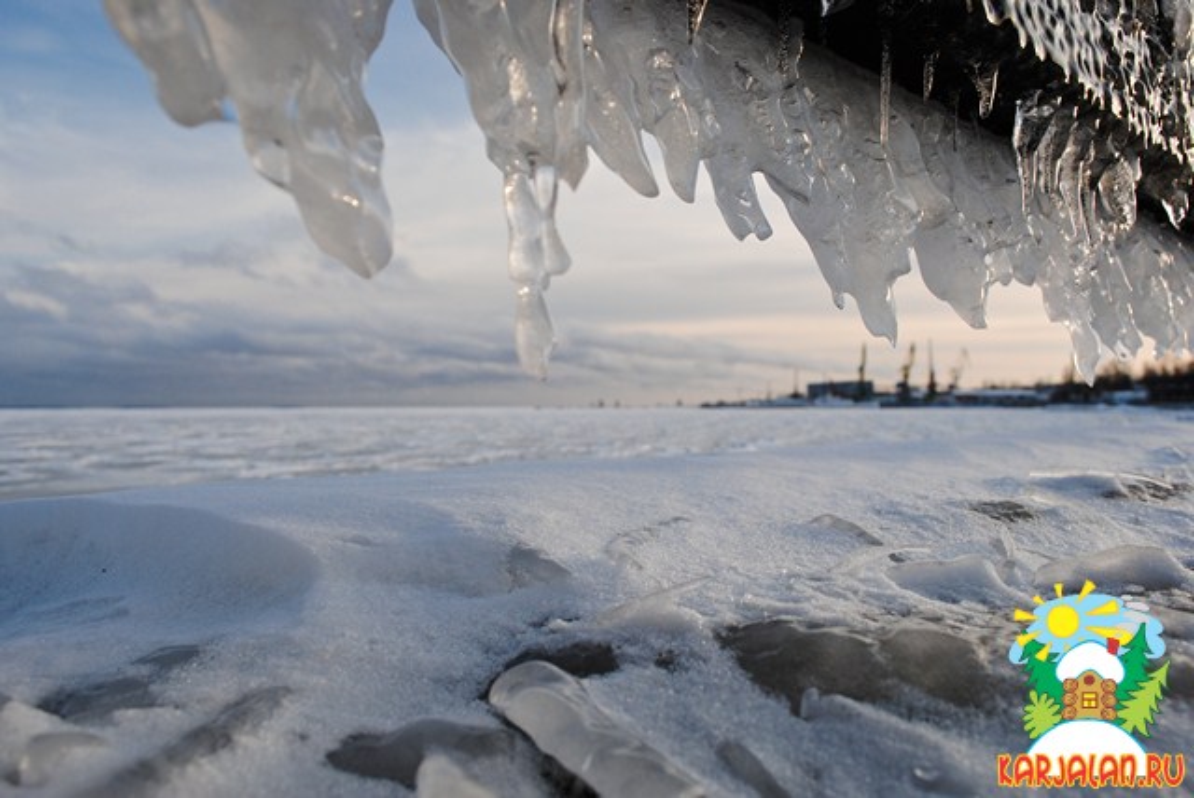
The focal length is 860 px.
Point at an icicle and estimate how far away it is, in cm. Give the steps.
Location: (885, 88)
Opposite edges: (885, 146), (887, 30)
Size in pixels = sqrt((887 - 885)^2 + (146 - 30)^2) = 116 px
Actual size ≈ 9.0 cm
Distance from the camera = focal length * actual size / size in pixels = 860 * 9.0 / 116 = 66.7 cm
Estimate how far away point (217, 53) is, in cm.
40.0
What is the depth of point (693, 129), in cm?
69.3
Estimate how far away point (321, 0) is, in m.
0.429
